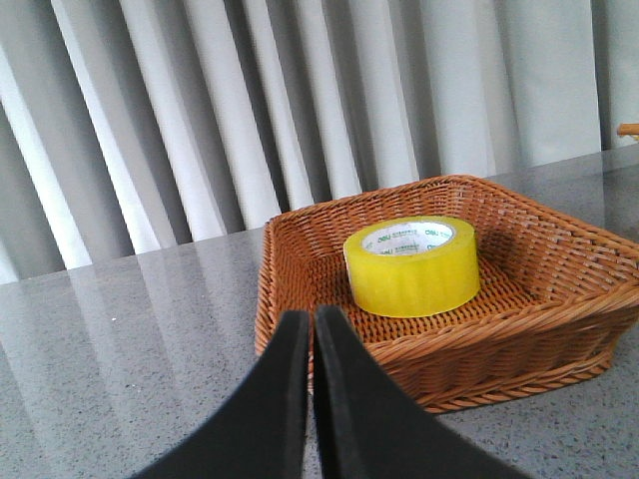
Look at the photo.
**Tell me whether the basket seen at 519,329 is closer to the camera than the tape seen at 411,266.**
Yep.

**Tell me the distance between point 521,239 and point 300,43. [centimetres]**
46.7 centimetres.

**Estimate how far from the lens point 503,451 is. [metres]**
0.265 metres.

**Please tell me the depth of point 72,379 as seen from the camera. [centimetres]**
43.6 centimetres.

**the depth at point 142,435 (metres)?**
0.340 metres.

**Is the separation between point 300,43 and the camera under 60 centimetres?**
Nope.

